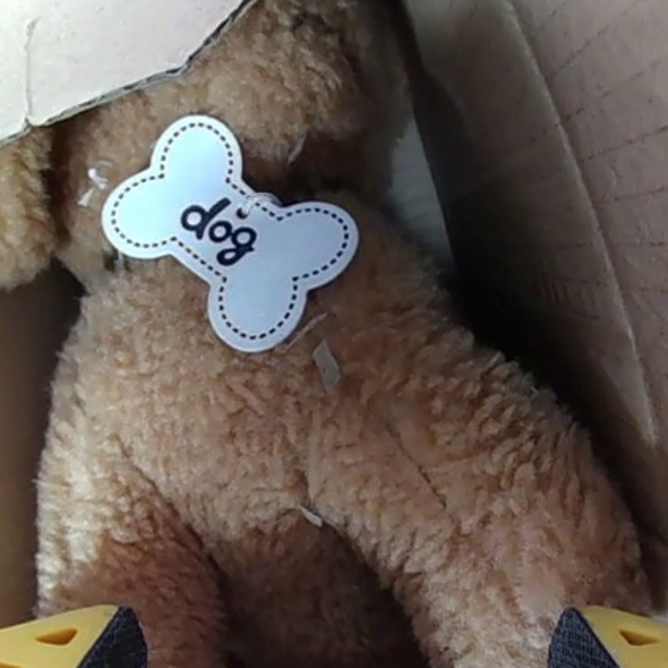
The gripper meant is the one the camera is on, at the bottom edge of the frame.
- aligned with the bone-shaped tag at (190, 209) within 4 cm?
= No
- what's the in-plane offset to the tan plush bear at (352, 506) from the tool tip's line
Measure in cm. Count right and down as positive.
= -0.1, -0.1
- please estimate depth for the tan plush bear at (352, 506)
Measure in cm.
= 11.5
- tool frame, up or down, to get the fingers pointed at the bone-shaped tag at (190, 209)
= up
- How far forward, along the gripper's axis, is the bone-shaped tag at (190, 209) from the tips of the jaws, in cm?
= 7.0
